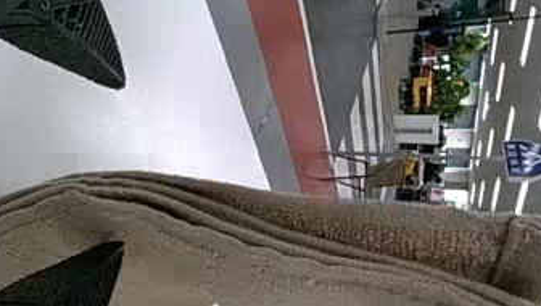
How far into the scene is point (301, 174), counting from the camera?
Approx. 299.5 cm
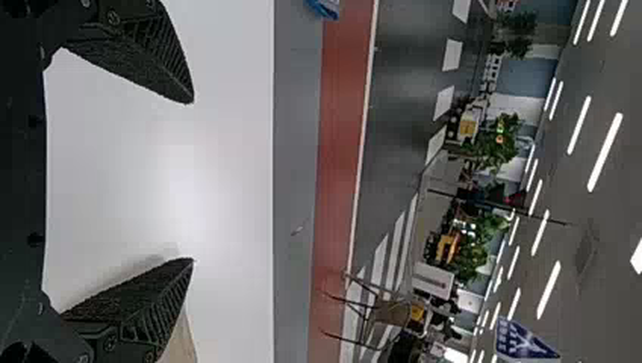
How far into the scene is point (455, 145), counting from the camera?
Approx. 818.9 cm
